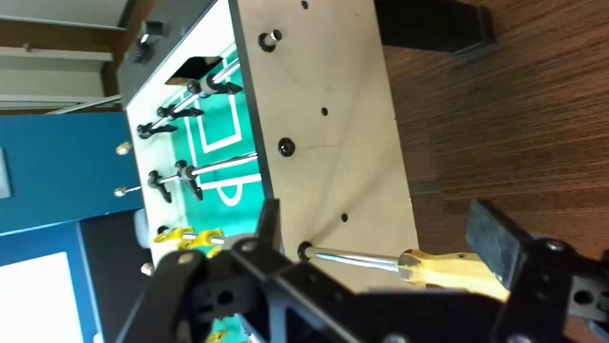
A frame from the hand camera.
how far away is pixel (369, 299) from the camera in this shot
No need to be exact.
approx. 85 mm

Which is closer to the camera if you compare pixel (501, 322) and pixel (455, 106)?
pixel (501, 322)

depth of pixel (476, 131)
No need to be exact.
approx. 1126 mm

